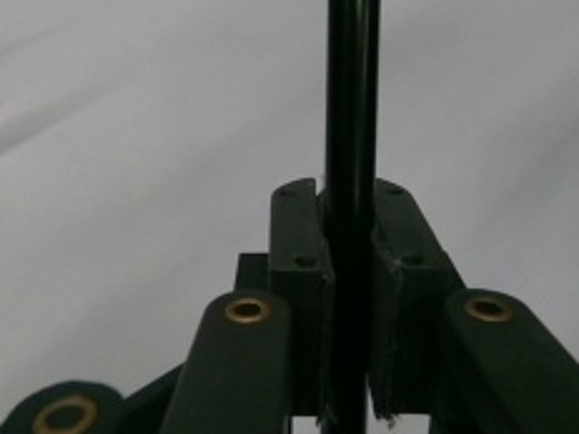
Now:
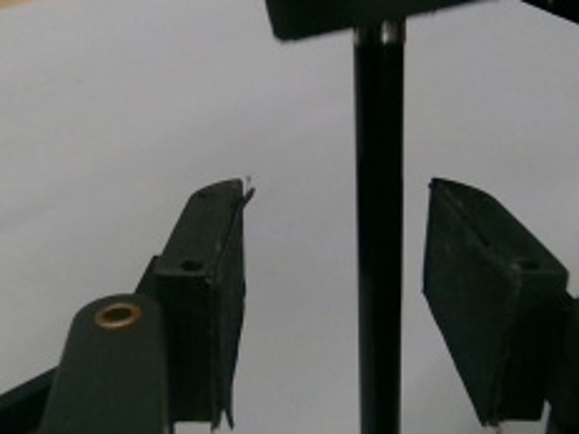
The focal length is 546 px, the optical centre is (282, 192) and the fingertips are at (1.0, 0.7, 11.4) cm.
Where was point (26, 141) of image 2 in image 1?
[88, 19]
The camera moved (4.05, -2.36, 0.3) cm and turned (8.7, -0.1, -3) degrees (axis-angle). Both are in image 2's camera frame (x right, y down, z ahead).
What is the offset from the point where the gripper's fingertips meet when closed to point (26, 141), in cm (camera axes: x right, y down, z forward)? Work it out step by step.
Match in image 1: (88, 19)
Lens distortion: small
Without the rotation = (88, 19) rotated by (-8.7, 0.1, 3) degrees = (103, 97)
Shift in x = 103 − 26 = 77 px
Pixels from centre = 103 − 282 = -179 px
Depth = (focal length × move right − pixels from centre × move ahead) ÷ shift = (546 × 4.05 − (-179) × 0.3) ÷ 77 = (2211.3 − (-53.7)) ÷ 77 = 2265 ÷ 77 = 29.4 cm
Right of the camera = (x − centre x) × depth ÷ focal length = (26 − 282) × 29.4 ÷ 546 = -13.8 cm
Down from the camera = (y − centre y) × depth ÷ focal length = (141 − 192) × 29.4 ÷ 546 = -2.7 cm
From the fingertips = (right, down, depth) − fingertips = (-13.8, -2.7, 29.4) − (1.0, 0.7, 11.4) = (-14.8, -3.4, 18.0) cm
Between the fingers? no
